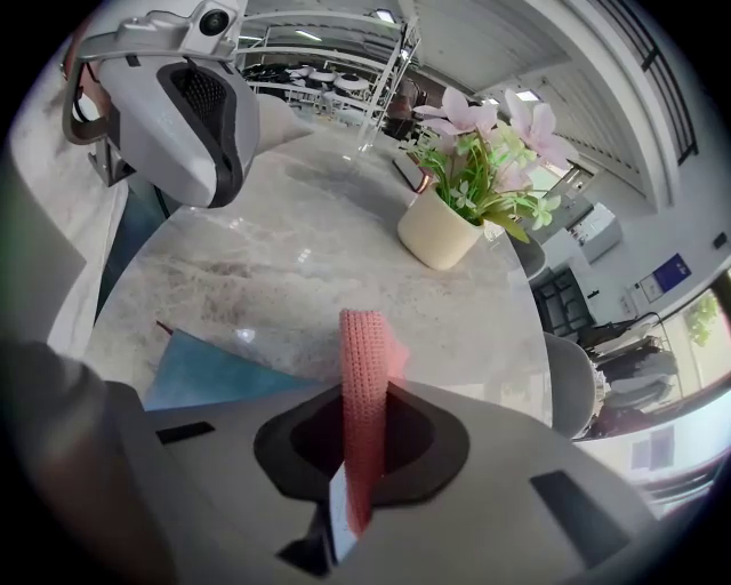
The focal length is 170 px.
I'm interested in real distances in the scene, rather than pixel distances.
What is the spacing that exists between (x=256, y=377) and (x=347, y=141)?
55.4 cm

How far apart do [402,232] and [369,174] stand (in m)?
0.186

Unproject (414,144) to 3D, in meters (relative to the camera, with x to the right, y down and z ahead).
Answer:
(0.062, -0.200, 0.189)

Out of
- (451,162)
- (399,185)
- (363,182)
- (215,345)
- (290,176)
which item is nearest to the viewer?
(215,345)

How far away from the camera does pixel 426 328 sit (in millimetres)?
180

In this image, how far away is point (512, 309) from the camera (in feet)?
0.904

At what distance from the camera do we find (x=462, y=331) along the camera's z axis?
0.648ft

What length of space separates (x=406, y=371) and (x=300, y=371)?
0.302ft

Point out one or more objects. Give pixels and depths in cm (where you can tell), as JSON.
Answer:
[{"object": "notebook", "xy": [207, 373]}, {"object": "cloth", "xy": [362, 390], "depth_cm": 7.1}]

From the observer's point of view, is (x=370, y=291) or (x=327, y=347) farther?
(x=370, y=291)

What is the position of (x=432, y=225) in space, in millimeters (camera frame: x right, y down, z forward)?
(77, -79, 195)

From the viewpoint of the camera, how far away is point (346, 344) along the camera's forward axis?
81 mm

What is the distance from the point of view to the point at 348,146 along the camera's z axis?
364mm

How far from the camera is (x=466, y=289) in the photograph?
0.242 metres

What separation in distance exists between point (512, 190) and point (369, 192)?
0.218 metres

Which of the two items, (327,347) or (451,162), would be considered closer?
(327,347)

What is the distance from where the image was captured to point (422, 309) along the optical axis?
0.191 m

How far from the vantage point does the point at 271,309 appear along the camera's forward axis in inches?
5.22
